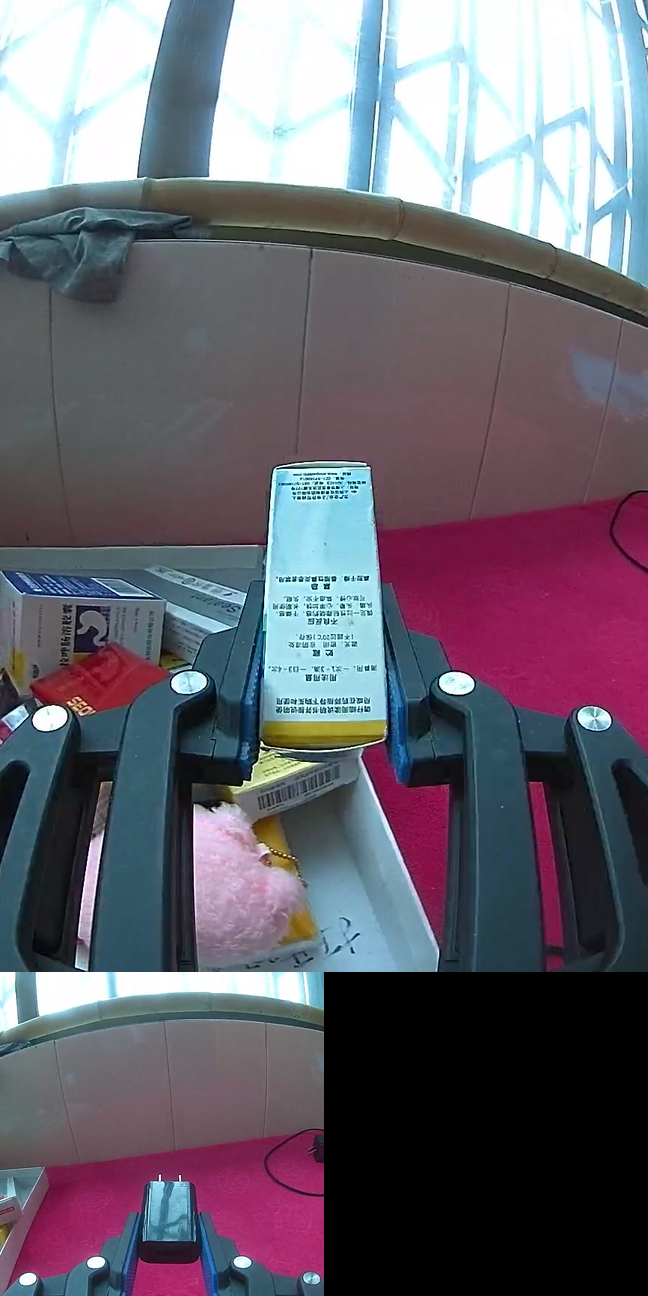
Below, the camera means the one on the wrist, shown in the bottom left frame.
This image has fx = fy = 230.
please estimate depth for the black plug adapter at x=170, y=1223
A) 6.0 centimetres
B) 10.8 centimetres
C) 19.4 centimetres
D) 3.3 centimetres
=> B
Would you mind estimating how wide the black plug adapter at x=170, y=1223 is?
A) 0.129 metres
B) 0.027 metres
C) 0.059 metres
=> B
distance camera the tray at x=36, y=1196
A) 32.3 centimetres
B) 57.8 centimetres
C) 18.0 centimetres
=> A
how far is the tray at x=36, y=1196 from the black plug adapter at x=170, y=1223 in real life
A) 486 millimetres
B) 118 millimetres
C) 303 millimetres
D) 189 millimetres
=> C
